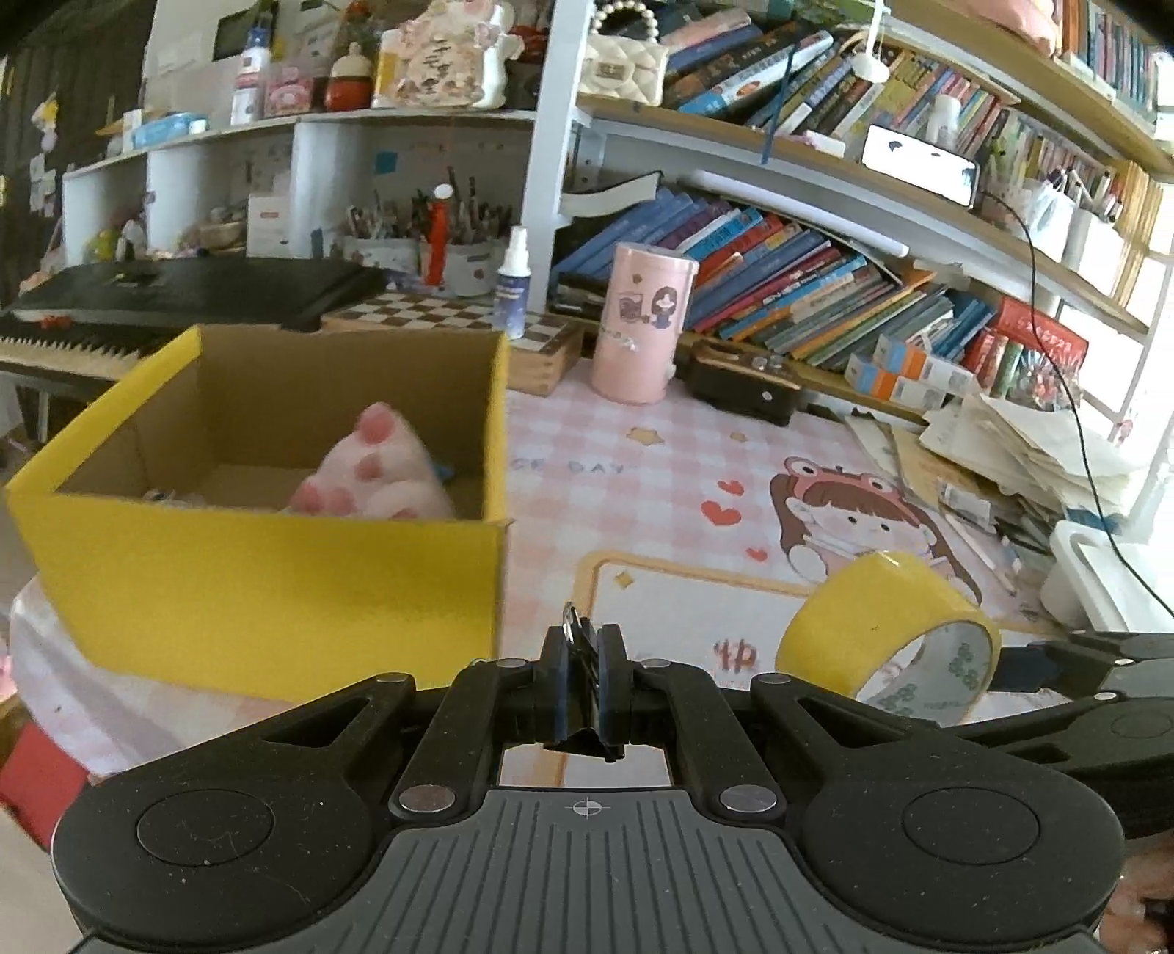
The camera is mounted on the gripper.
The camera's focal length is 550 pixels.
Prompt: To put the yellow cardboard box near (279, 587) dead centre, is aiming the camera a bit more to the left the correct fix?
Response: yes

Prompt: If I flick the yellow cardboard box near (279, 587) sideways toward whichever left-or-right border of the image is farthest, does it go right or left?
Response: right

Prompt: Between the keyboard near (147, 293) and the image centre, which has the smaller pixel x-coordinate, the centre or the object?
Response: the object

